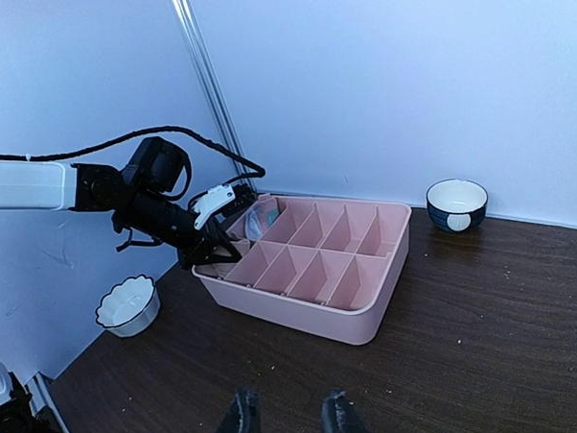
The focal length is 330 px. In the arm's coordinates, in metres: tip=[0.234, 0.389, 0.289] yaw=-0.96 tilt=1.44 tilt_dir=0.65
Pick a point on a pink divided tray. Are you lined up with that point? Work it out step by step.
Pink divided tray: at (319, 276)
Spot straight below the gripper: below the image
Error right in the image ≈ -0.018 m
Error up in the image ≈ 0.337 m
Image right, in the arm's axes = (cos(yaw), sin(yaw)) = (cos(-0.96), sin(-0.96)) = (0.574, -0.819)
Image up, in the arm's axes = (-sin(yaw), cos(yaw)) = (0.819, 0.574)
Move = error right × image right + error up × image up = -0.018 × (0.574, -0.819) + 0.337 × (0.819, 0.574) = (0.266, 0.208) m
New position = tip + move = (0.234, 0.389) + (0.266, 0.208) = (0.500, 0.597) m
Length of the move = √(0.266² + 0.208²) = 0.338 m
Lined up (within 0.02 m)? 0.338 ≥ 0.02, so no
